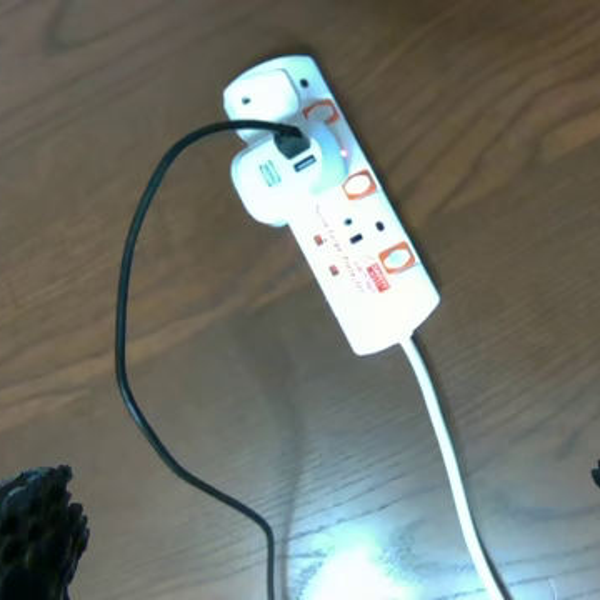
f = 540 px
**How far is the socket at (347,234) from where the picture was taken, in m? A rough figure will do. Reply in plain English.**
Its depth is about 0.35 m.

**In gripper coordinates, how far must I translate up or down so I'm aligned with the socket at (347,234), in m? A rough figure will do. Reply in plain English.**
Move the gripper 0.04 m down.

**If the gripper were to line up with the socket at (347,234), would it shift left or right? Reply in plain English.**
From what I can see, right.

